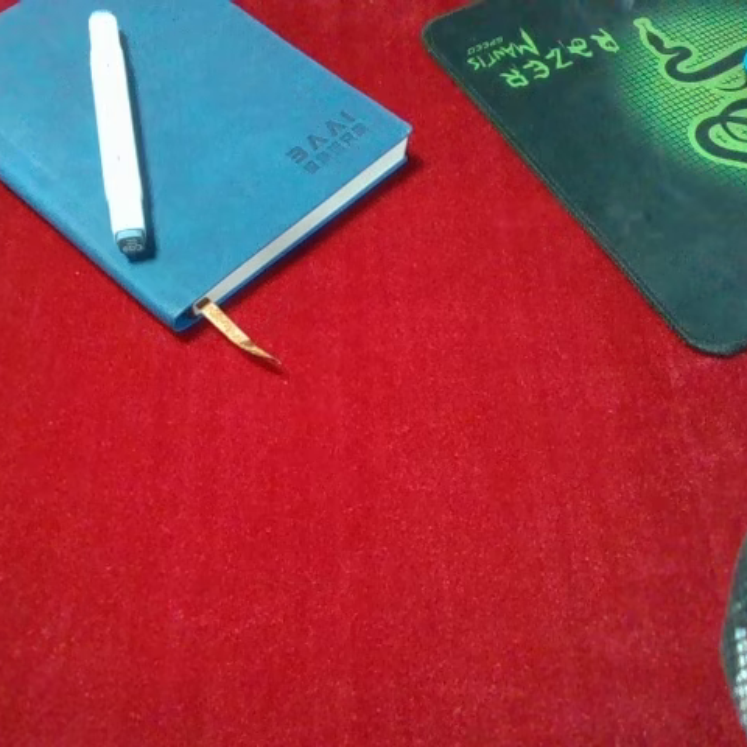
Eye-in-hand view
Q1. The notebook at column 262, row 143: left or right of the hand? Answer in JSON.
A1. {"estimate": "left"}

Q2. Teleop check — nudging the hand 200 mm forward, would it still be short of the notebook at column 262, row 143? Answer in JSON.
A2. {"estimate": true}

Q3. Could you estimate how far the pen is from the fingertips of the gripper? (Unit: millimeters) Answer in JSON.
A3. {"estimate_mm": 391}

